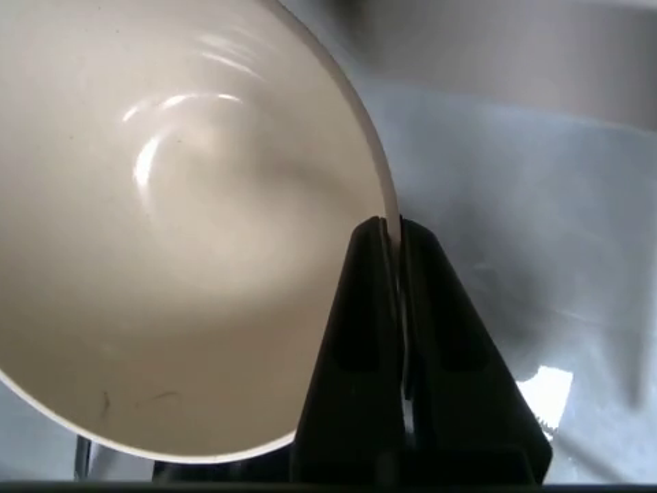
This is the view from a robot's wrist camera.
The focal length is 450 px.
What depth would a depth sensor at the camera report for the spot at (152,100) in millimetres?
171
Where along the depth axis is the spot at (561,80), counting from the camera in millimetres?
452
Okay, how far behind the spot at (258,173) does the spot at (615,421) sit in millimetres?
431
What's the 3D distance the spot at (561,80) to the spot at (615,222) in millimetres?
234
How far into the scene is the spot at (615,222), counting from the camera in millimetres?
572
